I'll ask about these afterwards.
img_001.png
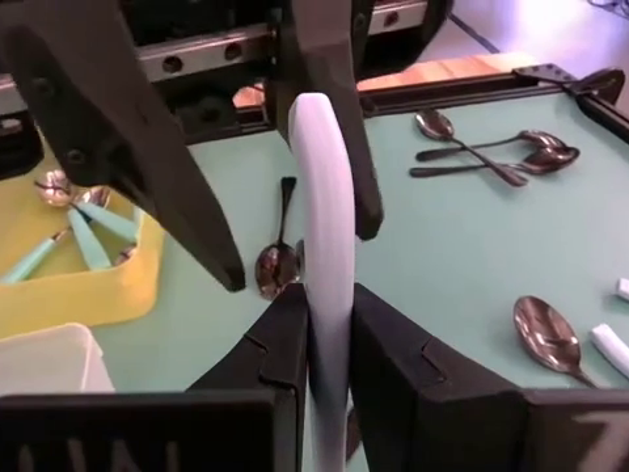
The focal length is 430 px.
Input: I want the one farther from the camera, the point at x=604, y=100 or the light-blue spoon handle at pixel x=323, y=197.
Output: the point at x=604, y=100
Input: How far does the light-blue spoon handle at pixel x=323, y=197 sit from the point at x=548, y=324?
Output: 11 inches
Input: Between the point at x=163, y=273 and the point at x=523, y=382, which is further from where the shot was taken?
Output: the point at x=163, y=273
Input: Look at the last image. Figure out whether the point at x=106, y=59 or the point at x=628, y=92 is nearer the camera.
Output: the point at x=106, y=59
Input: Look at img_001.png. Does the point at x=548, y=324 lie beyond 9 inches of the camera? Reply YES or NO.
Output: YES
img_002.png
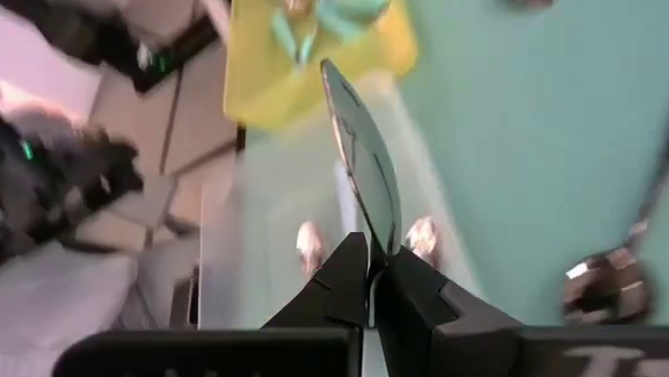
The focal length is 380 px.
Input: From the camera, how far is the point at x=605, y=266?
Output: 8 inches
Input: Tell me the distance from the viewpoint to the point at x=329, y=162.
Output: 14 inches
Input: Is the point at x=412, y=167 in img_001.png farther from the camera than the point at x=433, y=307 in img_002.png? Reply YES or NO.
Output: YES
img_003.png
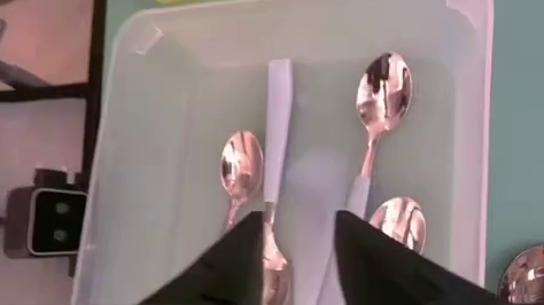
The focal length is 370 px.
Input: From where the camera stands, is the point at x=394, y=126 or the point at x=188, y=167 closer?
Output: the point at x=394, y=126
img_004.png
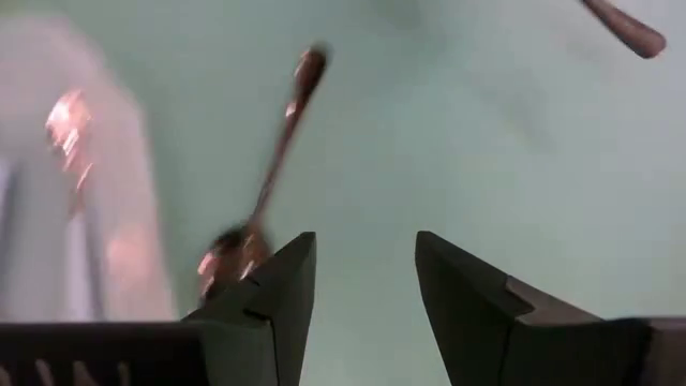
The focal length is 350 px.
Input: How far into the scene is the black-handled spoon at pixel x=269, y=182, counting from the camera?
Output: 8 inches
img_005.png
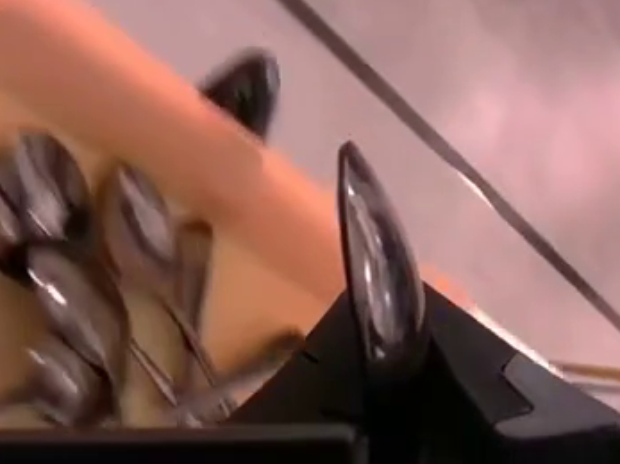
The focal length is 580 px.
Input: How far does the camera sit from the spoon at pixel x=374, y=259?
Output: 3 inches
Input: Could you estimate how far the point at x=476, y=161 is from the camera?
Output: 76 inches
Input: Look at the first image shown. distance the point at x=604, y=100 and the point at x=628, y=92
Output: 90 inches
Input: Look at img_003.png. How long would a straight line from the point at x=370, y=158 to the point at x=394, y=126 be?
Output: 1 inch
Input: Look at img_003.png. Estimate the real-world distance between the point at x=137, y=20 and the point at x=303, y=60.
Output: 4 inches
